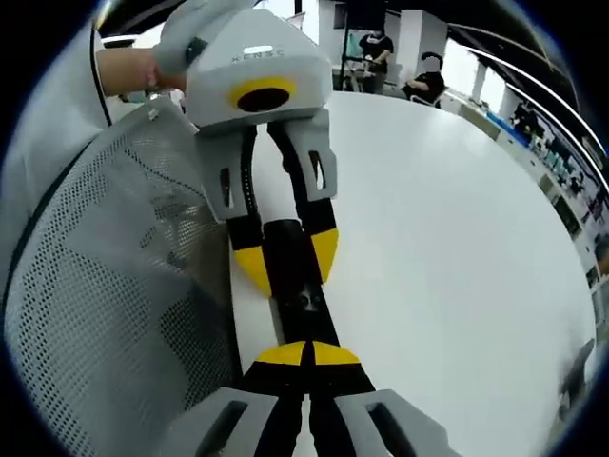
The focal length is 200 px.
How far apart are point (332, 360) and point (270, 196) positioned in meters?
0.198

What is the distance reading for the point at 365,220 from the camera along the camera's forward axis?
0.703 feet

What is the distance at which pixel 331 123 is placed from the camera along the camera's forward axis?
37.8 centimetres

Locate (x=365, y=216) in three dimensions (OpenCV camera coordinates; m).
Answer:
(0.067, -0.031, 0.217)

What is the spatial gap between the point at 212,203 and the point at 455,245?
0.838 ft

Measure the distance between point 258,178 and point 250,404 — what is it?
0.840 ft

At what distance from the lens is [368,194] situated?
23.9 cm

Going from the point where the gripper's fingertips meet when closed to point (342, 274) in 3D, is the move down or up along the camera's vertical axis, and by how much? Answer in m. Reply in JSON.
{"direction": "up", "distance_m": 0.028}

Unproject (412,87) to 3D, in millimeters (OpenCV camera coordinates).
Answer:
(1143, -1695, 1429)

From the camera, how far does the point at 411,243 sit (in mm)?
197

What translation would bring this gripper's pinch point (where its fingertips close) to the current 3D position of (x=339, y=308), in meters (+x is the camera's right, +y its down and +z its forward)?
(0.016, -0.002, 0.031)

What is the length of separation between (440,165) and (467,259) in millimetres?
217

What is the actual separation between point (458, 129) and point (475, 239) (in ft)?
2.062

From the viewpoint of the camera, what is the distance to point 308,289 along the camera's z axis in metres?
0.144

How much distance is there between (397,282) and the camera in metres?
0.172

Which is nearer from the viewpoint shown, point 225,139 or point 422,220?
point 225,139

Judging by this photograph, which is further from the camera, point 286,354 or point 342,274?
point 342,274

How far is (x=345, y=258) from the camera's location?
0.187 metres

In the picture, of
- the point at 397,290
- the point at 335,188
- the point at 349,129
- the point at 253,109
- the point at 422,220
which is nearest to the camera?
the point at 253,109

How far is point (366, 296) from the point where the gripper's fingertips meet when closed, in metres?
0.056

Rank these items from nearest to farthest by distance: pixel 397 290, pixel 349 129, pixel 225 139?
pixel 225 139 < pixel 397 290 < pixel 349 129

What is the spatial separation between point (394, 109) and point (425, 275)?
596 millimetres

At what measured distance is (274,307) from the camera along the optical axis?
0.158 meters

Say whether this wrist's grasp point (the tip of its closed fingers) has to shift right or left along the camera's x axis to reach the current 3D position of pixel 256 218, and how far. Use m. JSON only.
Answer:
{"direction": "left", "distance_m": 0.044}

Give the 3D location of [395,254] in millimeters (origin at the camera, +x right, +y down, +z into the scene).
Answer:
(90, 10, 189)

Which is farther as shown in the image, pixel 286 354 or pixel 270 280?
pixel 270 280

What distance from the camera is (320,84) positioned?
68 mm
